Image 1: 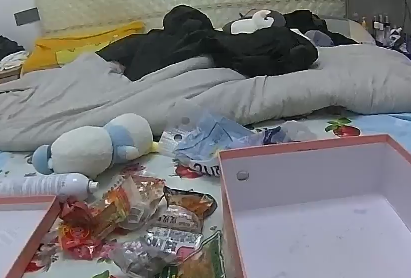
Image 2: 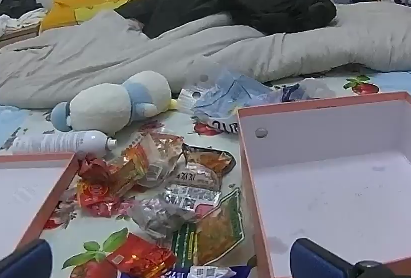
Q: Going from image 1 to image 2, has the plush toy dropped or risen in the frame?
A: Risen
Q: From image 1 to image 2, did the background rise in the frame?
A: Yes
